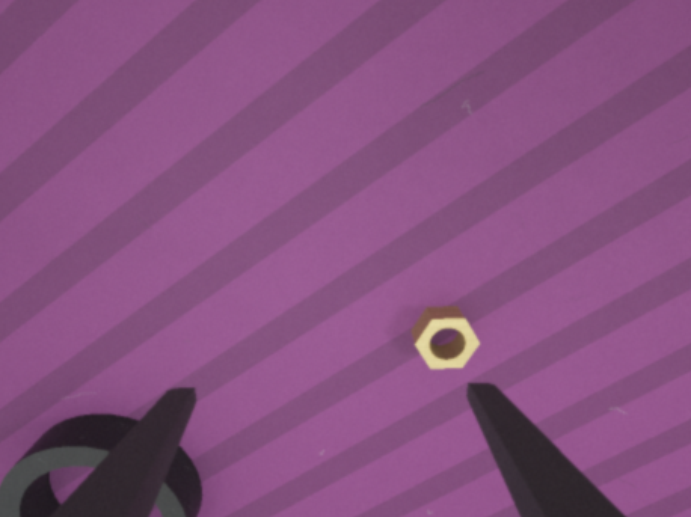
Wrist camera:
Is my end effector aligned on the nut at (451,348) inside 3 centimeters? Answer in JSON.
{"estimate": false}
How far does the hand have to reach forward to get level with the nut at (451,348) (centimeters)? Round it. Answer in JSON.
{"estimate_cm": 9}
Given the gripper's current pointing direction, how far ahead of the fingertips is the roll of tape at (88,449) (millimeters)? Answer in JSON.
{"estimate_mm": 80}
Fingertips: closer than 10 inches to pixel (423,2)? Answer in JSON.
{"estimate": true}
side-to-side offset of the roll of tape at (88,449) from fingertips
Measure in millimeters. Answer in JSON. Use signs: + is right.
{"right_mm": -118}
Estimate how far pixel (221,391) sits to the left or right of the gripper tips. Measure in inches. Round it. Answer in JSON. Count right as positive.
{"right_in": -2}
